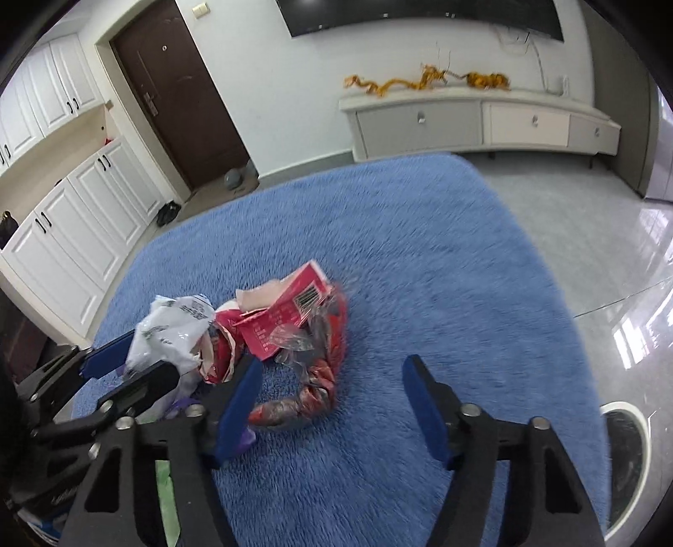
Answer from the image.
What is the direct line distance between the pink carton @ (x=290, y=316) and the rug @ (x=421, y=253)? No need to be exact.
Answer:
11 centimetres
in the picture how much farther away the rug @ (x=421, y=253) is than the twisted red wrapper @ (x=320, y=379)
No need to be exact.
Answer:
6 centimetres
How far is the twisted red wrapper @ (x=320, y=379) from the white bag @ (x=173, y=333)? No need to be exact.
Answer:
10 centimetres
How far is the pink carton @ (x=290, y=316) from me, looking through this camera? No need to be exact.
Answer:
17 centimetres
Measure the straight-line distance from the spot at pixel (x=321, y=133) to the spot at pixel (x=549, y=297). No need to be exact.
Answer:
140 centimetres
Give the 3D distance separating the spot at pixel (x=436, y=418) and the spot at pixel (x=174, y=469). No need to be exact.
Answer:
8 centimetres
